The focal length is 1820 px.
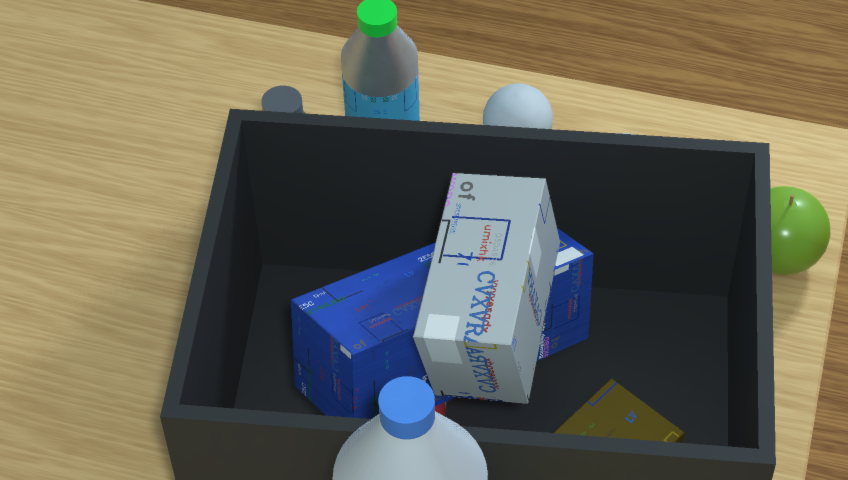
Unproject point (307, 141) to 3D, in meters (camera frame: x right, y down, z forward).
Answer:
(-0.083, -0.070, 1.297)

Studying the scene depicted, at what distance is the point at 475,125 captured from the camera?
1279mm

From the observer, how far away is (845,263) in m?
2.246

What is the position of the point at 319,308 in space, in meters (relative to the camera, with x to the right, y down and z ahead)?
(-0.069, 0.045, 1.198)

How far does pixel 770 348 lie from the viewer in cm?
115.7

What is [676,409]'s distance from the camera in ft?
4.355

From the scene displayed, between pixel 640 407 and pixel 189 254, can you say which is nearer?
pixel 640 407

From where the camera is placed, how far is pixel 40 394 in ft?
4.427

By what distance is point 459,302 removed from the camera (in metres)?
1.149

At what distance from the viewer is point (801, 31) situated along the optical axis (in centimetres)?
249.4

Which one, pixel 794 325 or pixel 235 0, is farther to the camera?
pixel 235 0

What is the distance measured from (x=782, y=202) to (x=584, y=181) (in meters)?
0.170

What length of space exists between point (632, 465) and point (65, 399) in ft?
1.488

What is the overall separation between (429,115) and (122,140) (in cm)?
25.5

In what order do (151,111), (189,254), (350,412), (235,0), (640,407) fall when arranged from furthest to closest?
(235,0) > (151,111) > (189,254) > (640,407) > (350,412)

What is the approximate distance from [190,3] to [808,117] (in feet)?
2.836

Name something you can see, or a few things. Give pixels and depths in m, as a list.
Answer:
- bottle [380, 66]: 1.384 m

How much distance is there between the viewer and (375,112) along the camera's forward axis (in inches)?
55.74
